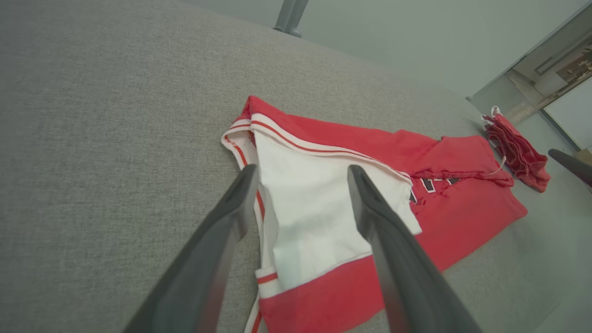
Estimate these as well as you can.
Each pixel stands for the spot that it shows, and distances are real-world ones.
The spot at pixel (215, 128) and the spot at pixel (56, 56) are 0.14 metres apart.
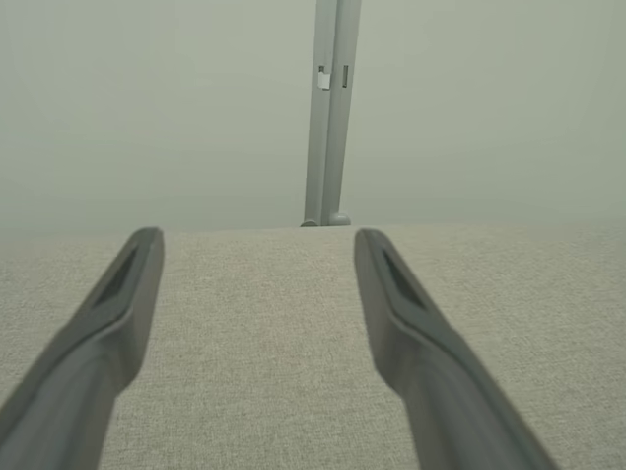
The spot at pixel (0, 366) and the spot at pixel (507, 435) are 0.33 metres apart.
